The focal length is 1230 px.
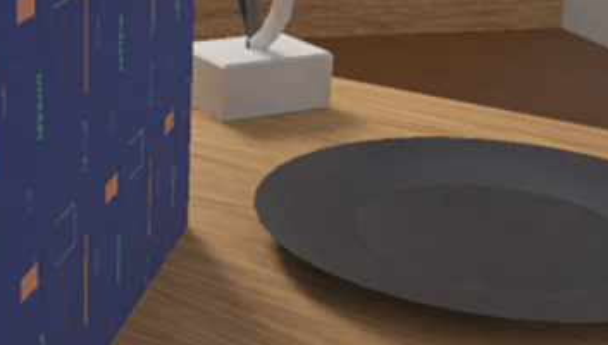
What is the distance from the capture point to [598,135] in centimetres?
79.5

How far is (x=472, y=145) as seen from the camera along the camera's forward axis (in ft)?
2.351

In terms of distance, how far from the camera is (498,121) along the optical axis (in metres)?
0.812

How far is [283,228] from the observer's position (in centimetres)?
58.0
